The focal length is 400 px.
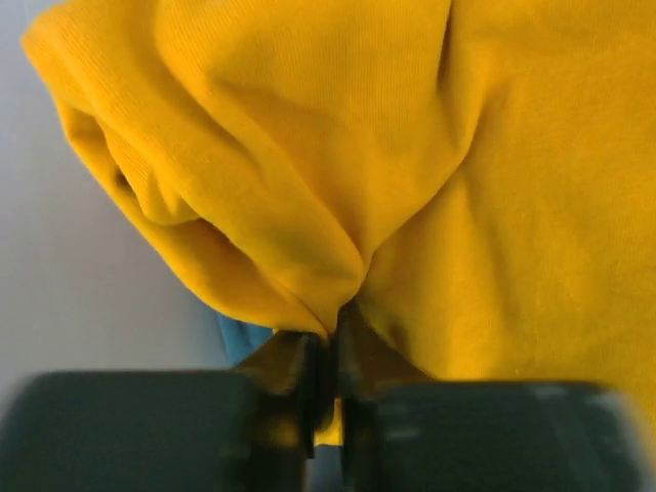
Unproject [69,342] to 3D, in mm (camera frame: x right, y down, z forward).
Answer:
(-106, 38, 159)

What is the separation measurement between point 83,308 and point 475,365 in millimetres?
160

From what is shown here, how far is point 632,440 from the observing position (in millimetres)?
31

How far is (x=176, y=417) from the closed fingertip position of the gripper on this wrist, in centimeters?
11.8

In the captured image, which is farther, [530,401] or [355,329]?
[355,329]

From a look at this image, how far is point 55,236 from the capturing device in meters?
0.153

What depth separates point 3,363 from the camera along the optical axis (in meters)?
0.151

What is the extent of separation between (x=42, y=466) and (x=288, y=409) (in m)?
0.032

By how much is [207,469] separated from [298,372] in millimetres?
45

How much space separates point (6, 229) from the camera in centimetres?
14.5

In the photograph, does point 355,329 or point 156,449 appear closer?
point 156,449

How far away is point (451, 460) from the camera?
0.098 ft

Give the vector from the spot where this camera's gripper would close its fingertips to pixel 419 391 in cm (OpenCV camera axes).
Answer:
(0.9, -0.6, -11.5)

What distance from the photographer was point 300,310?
0.128m

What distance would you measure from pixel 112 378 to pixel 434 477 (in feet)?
0.090

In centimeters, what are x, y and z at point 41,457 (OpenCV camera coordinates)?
(-2.2, 1.6, 3.0)

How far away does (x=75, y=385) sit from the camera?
0.034 metres

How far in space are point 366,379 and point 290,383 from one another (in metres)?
0.013

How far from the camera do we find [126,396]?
0.108 ft

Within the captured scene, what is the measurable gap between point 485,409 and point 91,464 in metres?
0.031

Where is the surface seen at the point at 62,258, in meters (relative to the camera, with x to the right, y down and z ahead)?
(-0.106, 0.004, 0.155)

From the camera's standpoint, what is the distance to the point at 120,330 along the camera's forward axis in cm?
17.1

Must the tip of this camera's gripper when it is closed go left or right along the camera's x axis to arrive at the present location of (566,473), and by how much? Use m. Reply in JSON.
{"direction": "right", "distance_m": 0.019}
